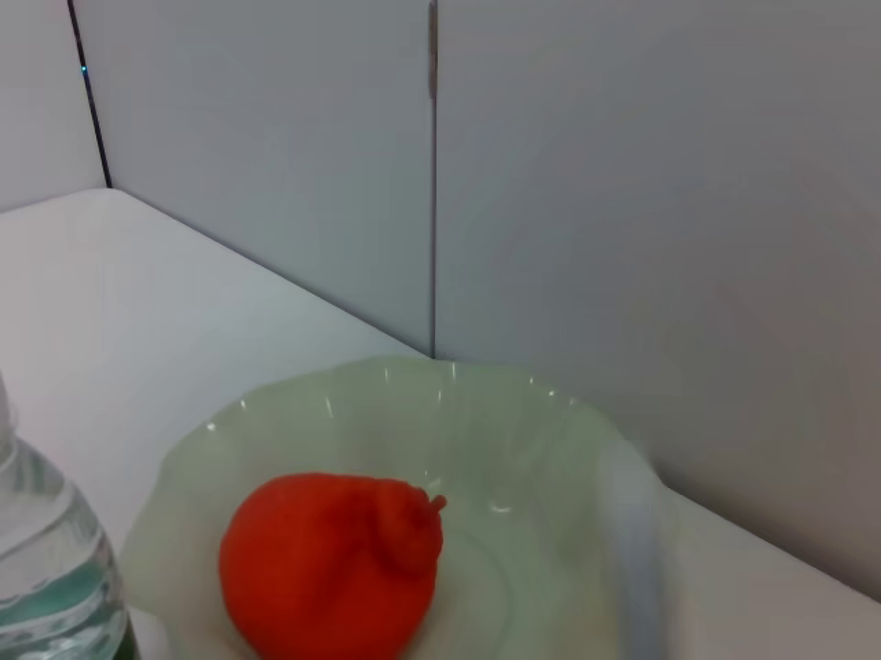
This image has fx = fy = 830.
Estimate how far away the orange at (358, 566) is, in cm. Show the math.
Real size ~ 8.5 cm
Opposite edges: (218, 566), (437, 566)
Size in the image = 437 - 218 = 219 px
Depth = focal length * real size / size in the image = 830 * 8.5 / 219 = 32.2 cm
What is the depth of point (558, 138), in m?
0.400
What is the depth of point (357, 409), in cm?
42.2
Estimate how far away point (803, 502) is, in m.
0.387
